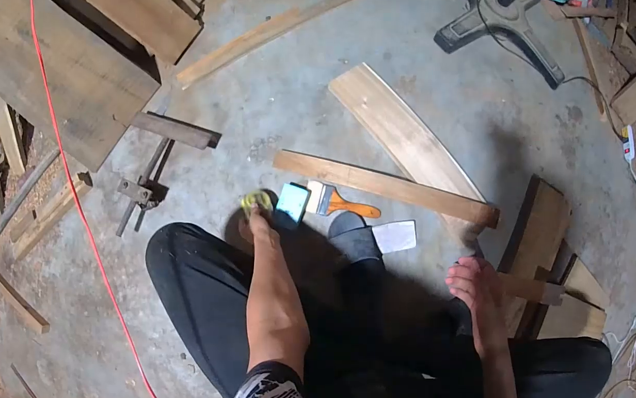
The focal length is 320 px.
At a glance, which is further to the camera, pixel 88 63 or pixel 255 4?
pixel 255 4

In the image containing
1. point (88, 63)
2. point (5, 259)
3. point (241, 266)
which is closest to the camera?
point (241, 266)

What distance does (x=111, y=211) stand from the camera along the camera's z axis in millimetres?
792

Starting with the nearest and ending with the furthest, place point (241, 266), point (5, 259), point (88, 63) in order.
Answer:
point (241, 266) < point (88, 63) < point (5, 259)

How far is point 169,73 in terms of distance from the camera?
2.771 feet

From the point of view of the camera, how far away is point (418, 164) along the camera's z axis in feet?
2.46

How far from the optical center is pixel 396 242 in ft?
2.46

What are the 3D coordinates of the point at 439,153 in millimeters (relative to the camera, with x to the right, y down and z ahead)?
(303, -114, 748)

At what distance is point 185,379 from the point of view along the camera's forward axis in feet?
2.37

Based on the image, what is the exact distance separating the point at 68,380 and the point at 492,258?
1.40 metres

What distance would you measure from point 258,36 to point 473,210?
2.488 feet

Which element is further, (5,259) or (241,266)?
(5,259)

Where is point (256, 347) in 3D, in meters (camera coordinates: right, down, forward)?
(-0.070, 0.177, 0.347)

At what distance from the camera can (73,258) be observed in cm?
78.0

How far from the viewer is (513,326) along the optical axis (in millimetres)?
673

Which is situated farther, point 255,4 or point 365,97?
point 255,4

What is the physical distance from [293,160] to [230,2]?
0.61 m

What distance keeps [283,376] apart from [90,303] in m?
0.84

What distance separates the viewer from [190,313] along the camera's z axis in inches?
16.71

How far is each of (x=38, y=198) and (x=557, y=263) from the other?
169.6 centimetres

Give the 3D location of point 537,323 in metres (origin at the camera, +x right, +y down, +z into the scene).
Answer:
(0.591, 0.313, 0.644)

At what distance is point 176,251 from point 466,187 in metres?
0.66

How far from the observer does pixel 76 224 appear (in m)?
0.80
